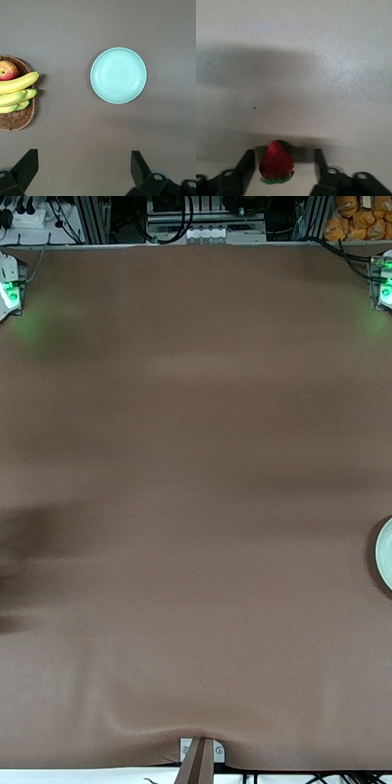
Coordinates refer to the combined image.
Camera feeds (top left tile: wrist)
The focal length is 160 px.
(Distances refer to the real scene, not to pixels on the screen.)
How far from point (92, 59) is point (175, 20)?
12.55 inches

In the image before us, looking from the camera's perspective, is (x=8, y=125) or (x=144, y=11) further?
(x=8, y=125)

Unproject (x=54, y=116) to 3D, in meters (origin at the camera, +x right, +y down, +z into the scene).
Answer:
(-0.170, 0.074, 0.614)

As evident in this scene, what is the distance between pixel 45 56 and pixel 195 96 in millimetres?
584

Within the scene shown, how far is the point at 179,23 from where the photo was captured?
1.846ft

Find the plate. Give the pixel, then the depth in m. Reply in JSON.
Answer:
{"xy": [118, 75], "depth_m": 0.586}

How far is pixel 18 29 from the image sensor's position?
56.1 cm

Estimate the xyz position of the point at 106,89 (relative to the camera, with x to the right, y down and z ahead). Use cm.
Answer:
(3.1, -3.0, 59.2)

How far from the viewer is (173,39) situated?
0.571 meters

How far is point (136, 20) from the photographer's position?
1.838 ft

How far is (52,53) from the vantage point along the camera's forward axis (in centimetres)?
57.6

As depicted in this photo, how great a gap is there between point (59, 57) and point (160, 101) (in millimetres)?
411

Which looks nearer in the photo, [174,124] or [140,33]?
[140,33]

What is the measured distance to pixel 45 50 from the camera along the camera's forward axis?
1.883 ft

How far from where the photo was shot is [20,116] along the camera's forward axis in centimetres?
60.6

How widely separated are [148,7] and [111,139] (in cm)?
50.1

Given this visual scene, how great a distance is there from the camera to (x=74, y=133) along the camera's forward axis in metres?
0.625

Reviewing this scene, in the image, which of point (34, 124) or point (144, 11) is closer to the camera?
point (144, 11)
